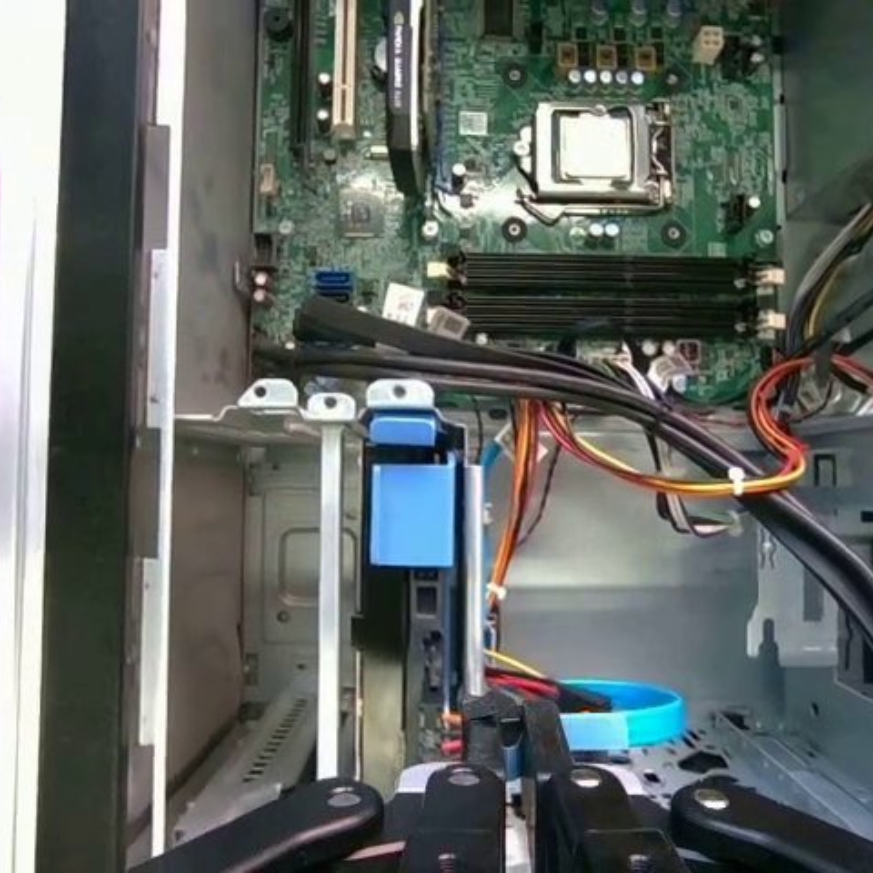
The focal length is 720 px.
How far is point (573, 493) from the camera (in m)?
0.35
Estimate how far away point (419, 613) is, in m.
0.19
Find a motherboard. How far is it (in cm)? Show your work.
Pixel: (542, 173)
Edge pixels: (255, 200), (775, 200)
Span in the image = 775 - 255 = 520 px
Real span ≈ 24.5 cm
Distance = focal length * real span / span in the image = 720 * 24.5 / 520 = 33.9 cm
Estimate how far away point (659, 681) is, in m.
0.34
